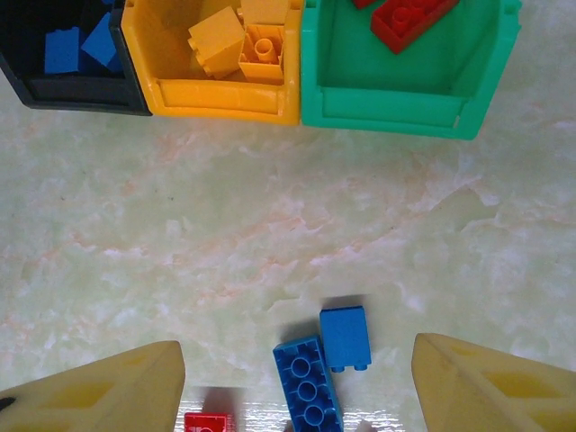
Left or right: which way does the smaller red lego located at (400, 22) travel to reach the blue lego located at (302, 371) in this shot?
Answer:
Left
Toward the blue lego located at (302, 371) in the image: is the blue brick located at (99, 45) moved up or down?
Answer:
Down
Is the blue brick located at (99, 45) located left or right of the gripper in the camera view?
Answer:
Left
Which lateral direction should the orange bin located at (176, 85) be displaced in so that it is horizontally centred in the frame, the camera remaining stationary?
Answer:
Right
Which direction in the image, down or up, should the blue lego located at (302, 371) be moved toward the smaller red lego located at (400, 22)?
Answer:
Up
